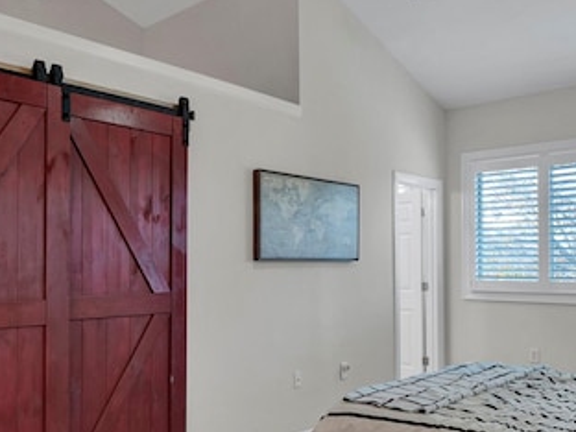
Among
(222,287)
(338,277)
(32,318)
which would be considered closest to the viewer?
(32,318)

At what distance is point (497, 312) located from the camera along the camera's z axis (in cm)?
564

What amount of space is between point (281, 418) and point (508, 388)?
162cm

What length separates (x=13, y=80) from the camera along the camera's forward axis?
280 centimetres

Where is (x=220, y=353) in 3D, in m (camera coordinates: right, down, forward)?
(-0.41, 0.84, 3.78)

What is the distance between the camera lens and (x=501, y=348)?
5590 millimetres

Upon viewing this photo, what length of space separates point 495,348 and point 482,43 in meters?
2.64

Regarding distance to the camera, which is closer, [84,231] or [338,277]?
[84,231]

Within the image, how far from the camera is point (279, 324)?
4181mm

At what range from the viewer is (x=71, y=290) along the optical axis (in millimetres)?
3003

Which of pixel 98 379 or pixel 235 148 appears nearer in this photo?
pixel 98 379

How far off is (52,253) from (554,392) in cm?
255

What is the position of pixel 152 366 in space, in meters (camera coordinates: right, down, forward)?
(-0.74, 0.82, 3.37)

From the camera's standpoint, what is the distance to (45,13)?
4.88m

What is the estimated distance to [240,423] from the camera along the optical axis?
12.8ft

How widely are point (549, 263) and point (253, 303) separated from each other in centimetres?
280

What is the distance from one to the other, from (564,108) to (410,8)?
1680 mm

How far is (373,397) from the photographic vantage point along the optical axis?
2.86 m

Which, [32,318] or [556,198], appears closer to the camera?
[32,318]

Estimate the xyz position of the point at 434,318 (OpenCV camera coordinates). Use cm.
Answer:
(137, 96, 585)

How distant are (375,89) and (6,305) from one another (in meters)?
3.44

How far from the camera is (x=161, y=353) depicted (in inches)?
135

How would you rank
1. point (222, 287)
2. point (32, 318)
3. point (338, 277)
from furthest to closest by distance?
point (338, 277), point (222, 287), point (32, 318)
